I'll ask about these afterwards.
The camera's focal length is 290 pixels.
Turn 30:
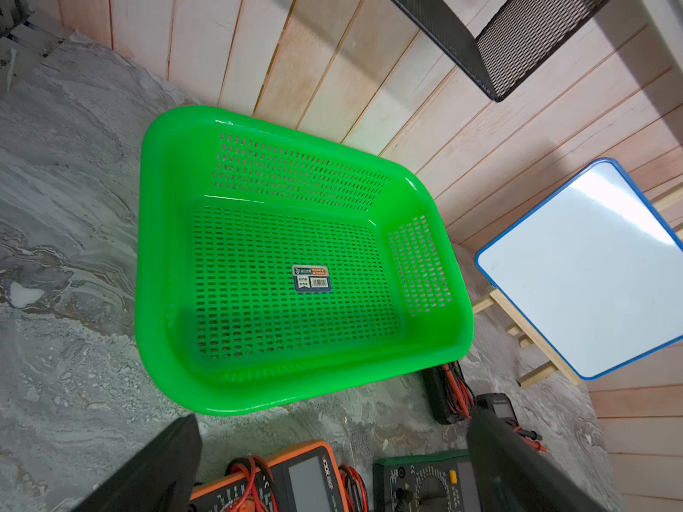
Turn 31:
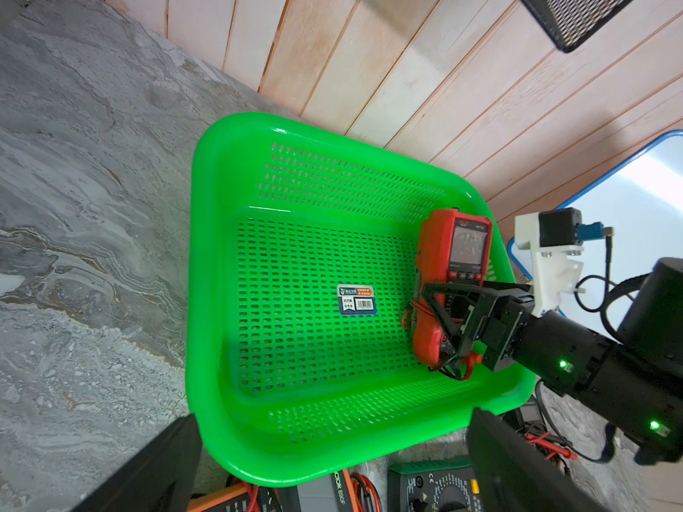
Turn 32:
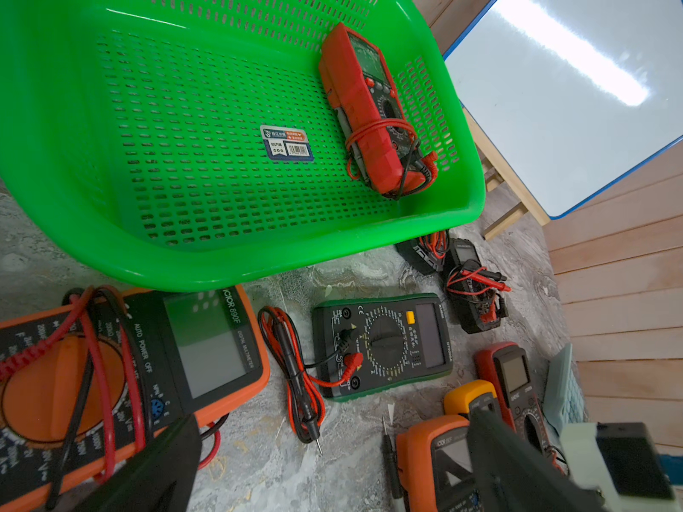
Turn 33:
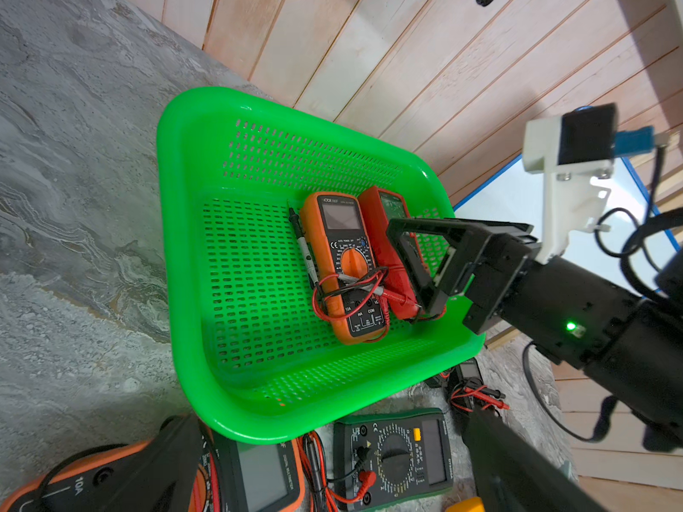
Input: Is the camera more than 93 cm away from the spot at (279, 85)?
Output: No
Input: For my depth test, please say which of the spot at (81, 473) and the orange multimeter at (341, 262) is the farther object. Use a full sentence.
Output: Of the two, the spot at (81, 473) and the orange multimeter at (341, 262), the farther is the orange multimeter at (341, 262).
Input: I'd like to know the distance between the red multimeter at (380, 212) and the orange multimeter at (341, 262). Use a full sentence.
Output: The distance from the red multimeter at (380, 212) to the orange multimeter at (341, 262) is 9.6 cm.
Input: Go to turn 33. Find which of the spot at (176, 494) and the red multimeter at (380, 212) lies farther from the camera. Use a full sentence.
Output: Comparing the red multimeter at (380, 212) and the spot at (176, 494), the more distant object is the red multimeter at (380, 212).
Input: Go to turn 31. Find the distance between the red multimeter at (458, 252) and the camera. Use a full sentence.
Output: The distance from the camera to the red multimeter at (458, 252) is 32.3 cm.
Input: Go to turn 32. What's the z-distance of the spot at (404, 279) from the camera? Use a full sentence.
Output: In camera coordinates, the spot at (404, 279) has a depth of 34.5 cm.
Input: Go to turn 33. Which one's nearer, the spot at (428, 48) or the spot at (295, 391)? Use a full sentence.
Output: Measured from the camera, the closer of the spot at (428, 48) and the spot at (295, 391) is the spot at (295, 391).
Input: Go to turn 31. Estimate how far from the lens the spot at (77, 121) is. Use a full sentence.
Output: In camera coordinates, the spot at (77, 121) has a depth of 26.0 cm.
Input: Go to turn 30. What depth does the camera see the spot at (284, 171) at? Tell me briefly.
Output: The scene depth at the spot at (284, 171) is 35.7 cm.
